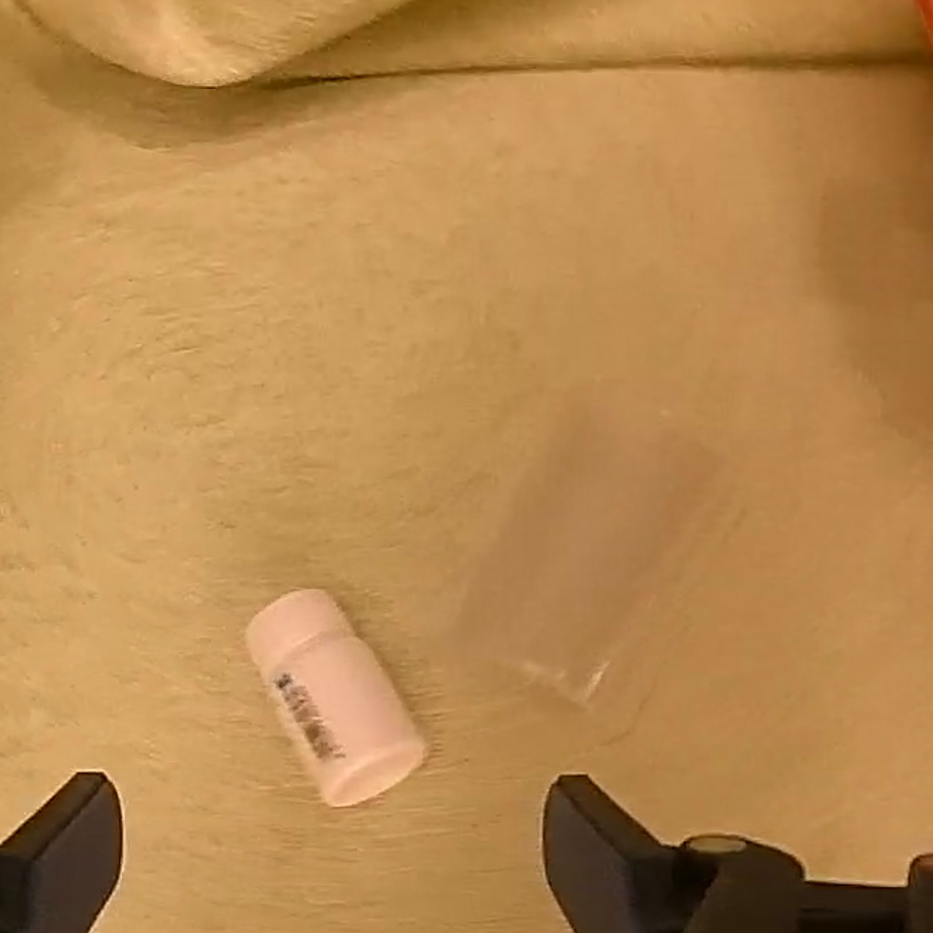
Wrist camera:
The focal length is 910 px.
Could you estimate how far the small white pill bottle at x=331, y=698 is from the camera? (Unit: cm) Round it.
Somewhere near 21 centimetres.
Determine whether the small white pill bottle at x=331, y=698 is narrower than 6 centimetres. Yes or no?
Yes
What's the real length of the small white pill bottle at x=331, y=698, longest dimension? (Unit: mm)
close to 51 millimetres
